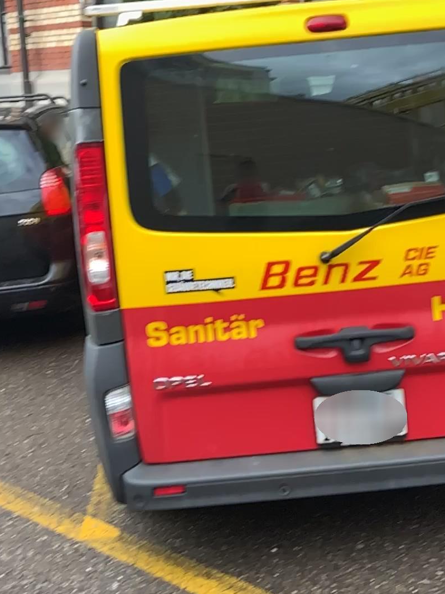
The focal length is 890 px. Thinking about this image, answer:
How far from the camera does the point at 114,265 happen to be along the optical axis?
2.92 metres

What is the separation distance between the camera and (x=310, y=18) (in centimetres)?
279

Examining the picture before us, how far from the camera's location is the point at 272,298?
292 cm

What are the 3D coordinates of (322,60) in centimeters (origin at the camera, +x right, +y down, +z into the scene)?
(32, -76, 281)

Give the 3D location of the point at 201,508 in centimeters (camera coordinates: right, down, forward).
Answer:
(-8, 80, 351)

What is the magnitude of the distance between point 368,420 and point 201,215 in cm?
87

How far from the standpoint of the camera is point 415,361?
9.73 ft

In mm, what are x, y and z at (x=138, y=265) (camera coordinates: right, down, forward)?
(-273, -104, 2918)

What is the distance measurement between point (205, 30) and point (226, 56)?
107 mm

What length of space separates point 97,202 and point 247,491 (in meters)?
1.11

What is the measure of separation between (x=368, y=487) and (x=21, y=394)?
2.34 m

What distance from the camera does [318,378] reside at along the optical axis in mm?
2972

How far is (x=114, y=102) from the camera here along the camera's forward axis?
285 centimetres

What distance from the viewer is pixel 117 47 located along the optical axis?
2799 millimetres

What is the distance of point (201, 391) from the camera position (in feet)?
9.84

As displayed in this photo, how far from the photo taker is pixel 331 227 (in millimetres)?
2876

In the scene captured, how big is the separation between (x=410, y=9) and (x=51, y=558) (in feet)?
7.43
